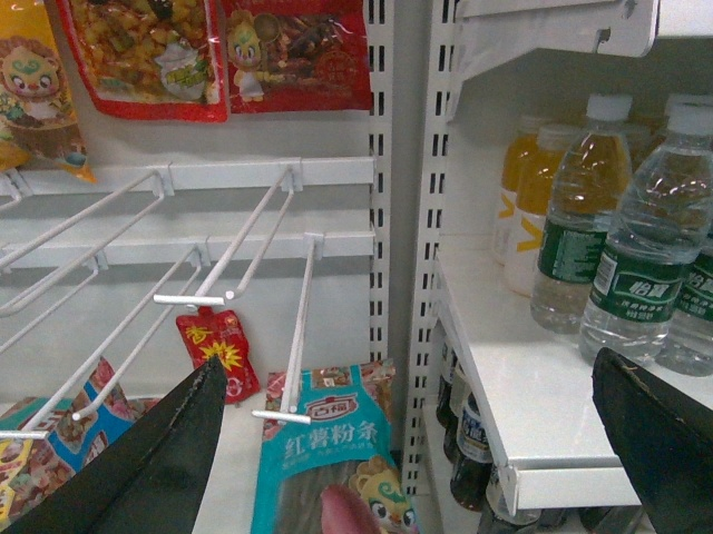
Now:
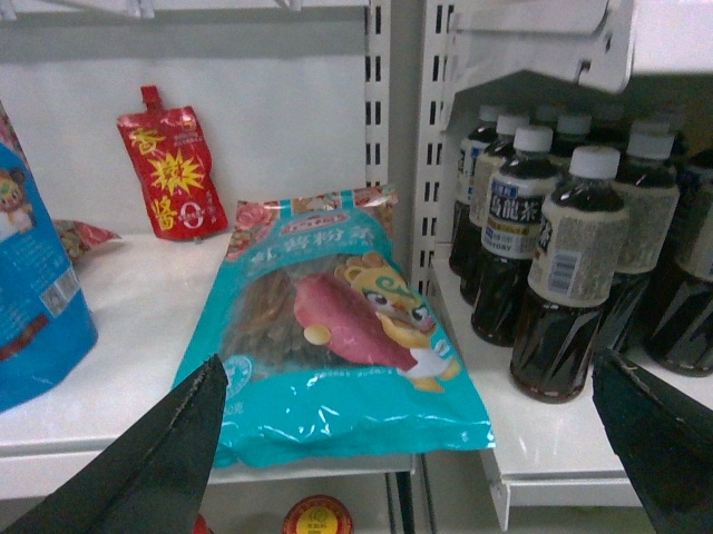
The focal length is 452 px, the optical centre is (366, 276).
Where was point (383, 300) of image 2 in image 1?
[383, 511]
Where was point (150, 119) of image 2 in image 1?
[202, 320]
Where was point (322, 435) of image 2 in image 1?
out of view
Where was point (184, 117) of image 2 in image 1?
[228, 318]
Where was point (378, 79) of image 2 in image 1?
[381, 285]
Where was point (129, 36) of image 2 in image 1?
[188, 268]
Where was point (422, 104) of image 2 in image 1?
[416, 302]
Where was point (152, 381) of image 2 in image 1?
out of view
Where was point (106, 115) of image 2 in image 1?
[167, 314]
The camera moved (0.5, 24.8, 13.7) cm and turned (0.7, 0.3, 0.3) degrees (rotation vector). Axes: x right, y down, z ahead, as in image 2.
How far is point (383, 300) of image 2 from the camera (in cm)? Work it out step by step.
In image 1: (383, 511)
Lens distortion: small
With the camera's turn undone = (383, 511) rotated by (-0.7, -0.3, -0.3) degrees = (382, 518)
Parallax in y = 518 - 300 = 218 px
Pixels from centre = 518 - 276 = 242 px
Depth = (focal length * move down - pixels from centre * move ahead) / parallax = (452 * 24.8 - 242 * 13.7) / 218 = (11209.6 - 3315.4) / 218 = 7894.2 / 218 = 36.2 cm
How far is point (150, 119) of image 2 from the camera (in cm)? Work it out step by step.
In image 1: (202, 320)
Lens distortion: small
With the camera's turn undone = (202, 320) rotated by (-0.7, -0.3, -0.3) degrees = (199, 327)
Parallax in y = 327 - 119 = 208 px
Pixels from centre = 327 - 276 = 51 px
Depth = (focal length * move down - pixels from centre * move ahead) / parallax = (452 * 24.8 - 51 * 13.7) / 208 = (11209.6 - 698.7) / 208 = 10510.9 / 208 = 50.5 cm
